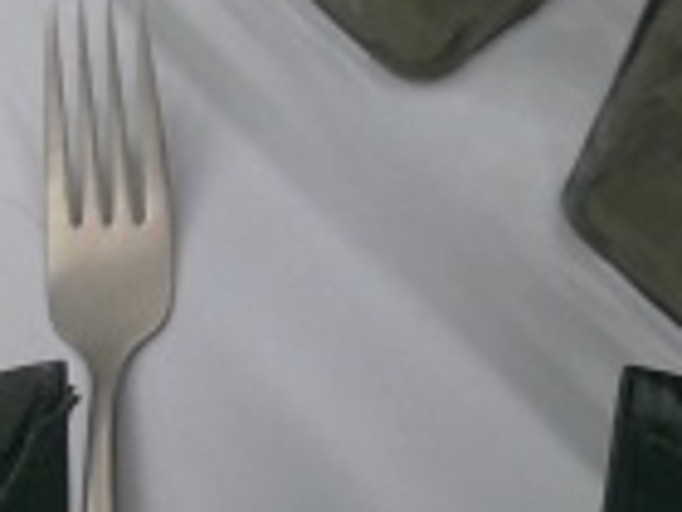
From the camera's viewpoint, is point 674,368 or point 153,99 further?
point 153,99

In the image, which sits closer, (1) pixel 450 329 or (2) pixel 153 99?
(1) pixel 450 329

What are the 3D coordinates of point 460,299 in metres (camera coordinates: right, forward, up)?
(0.021, 0.194, -0.008)

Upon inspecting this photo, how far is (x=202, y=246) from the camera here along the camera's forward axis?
197 mm

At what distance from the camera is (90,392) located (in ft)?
0.599

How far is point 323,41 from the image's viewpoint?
0.220 m

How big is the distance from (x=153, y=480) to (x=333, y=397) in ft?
0.113

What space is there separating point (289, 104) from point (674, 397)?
13.2 centimetres

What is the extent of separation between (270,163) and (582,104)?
2.44 inches

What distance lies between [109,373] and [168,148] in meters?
0.048

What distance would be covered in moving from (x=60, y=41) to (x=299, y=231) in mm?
66

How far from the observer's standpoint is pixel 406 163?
0.681 ft

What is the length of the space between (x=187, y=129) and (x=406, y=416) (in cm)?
7.2

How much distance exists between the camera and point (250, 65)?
8.53 inches

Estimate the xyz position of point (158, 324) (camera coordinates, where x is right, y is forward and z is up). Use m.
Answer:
(-0.033, 0.188, -0.012)

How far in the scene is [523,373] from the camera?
188mm

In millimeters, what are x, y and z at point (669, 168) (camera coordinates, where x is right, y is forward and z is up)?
(50, 171, 13)

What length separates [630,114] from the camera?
6.76 inches

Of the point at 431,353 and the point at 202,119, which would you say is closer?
the point at 431,353

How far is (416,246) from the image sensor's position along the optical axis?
0.199 meters

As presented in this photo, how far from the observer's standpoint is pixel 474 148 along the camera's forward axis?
0.210 metres
